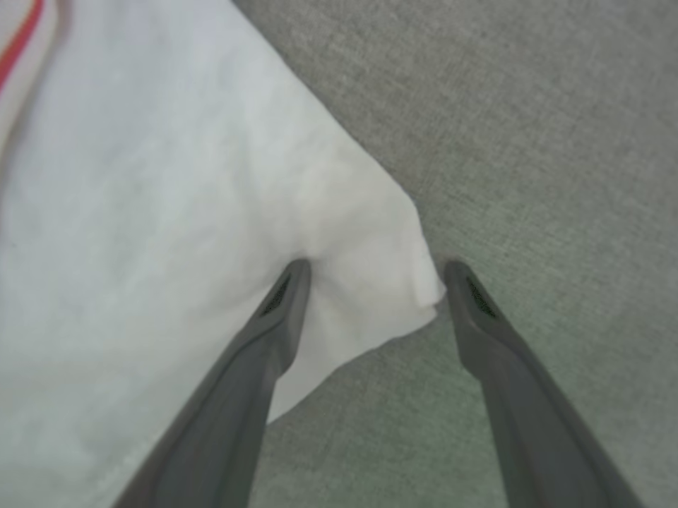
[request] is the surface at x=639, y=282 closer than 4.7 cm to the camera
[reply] No.
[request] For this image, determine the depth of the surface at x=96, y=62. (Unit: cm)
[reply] Around 9.0 cm.
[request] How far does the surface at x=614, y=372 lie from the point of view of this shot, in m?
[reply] The depth is 0.097 m.
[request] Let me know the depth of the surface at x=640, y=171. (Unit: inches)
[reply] 3.3 in.
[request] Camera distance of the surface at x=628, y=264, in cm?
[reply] 8.9 cm from the camera.
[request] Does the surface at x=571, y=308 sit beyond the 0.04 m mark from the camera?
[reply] Yes.
